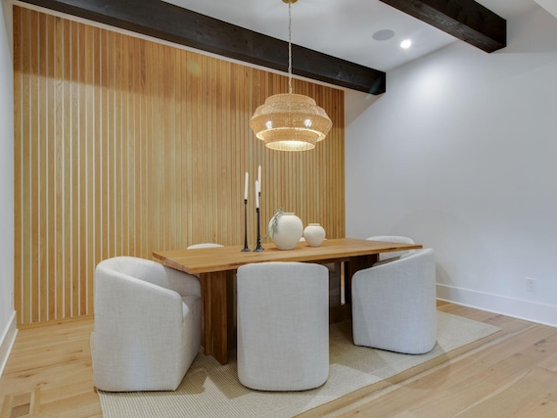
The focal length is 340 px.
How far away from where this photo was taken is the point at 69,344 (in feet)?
8.95

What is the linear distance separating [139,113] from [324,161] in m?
2.57

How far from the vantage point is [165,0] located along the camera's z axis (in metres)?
2.98

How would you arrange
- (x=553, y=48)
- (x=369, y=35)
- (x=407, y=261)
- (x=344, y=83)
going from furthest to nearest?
(x=344, y=83), (x=369, y=35), (x=553, y=48), (x=407, y=261)

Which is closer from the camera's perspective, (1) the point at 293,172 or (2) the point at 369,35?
(2) the point at 369,35

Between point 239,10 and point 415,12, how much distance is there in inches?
60.5

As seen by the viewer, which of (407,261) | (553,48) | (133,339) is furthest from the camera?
(553,48)

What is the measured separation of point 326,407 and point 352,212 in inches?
141

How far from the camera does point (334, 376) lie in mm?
2060

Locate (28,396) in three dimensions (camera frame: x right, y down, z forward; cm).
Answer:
(-138, 104, 195)

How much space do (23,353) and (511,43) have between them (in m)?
4.94

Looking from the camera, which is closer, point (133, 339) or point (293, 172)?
point (133, 339)

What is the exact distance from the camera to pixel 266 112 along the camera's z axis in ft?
8.44

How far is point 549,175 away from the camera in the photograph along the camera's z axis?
116 inches

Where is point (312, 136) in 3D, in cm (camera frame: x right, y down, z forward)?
(27, -57, 268)

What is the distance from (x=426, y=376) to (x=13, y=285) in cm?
332

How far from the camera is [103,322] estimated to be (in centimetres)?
190

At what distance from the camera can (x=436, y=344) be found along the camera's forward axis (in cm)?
252

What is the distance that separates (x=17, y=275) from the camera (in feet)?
10.1

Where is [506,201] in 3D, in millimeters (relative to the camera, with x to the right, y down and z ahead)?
(2237, -77, 3254)

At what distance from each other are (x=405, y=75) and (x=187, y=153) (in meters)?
2.88

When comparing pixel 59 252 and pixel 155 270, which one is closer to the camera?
pixel 155 270

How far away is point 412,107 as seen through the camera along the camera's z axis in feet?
13.8
